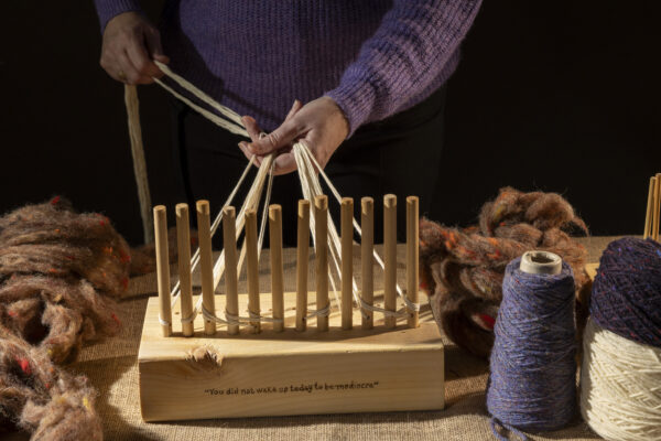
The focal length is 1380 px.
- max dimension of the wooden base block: 0.35 meters.
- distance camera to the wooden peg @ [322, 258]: 1.61 meters.
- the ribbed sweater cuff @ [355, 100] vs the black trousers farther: The black trousers.
